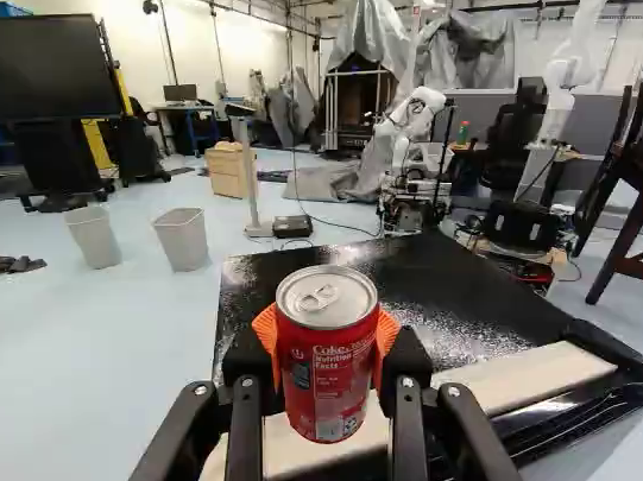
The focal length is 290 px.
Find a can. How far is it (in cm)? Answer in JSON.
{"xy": [327, 304], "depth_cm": 14.4}
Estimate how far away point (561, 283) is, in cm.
190.3
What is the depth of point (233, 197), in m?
3.71
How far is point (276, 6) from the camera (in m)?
6.61
